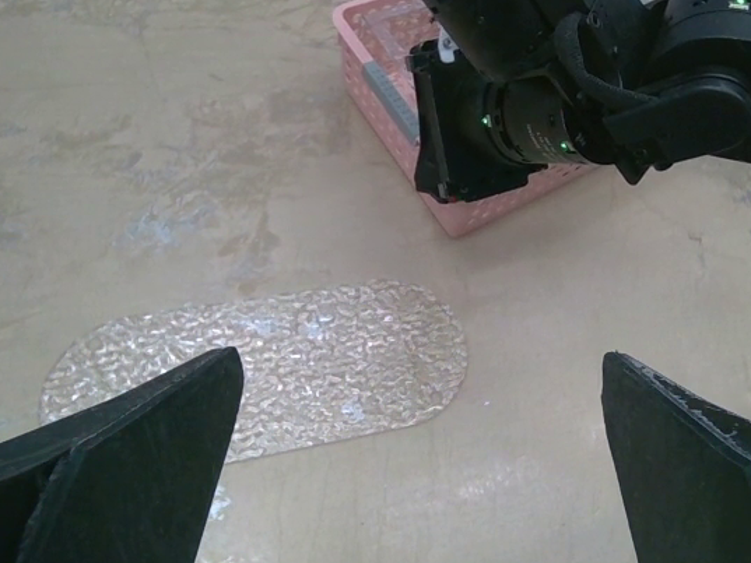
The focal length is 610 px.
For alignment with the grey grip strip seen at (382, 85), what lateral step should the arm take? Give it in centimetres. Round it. Should be 4 centimetres to the left.
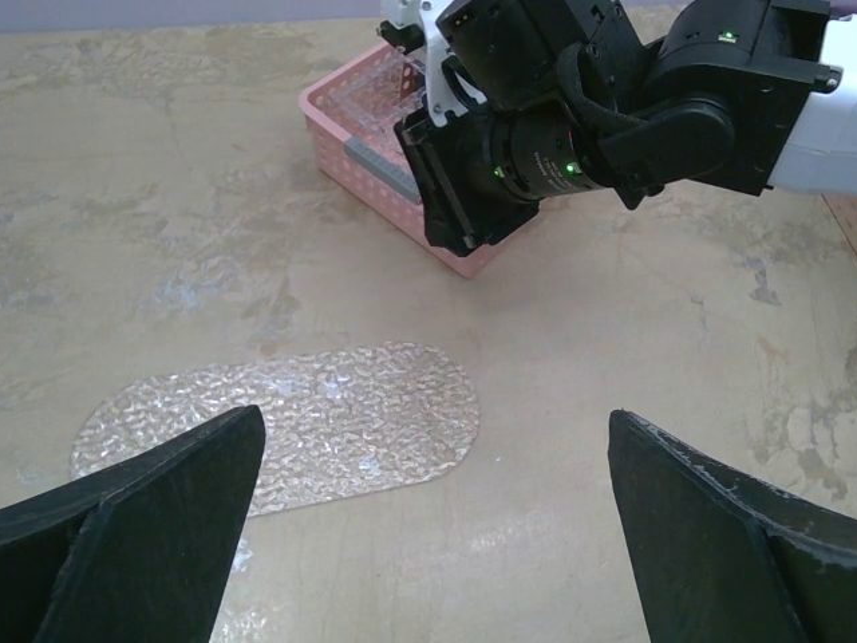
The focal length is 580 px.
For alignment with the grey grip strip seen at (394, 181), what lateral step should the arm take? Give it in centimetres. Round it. Should be 5 centimetres to the left.
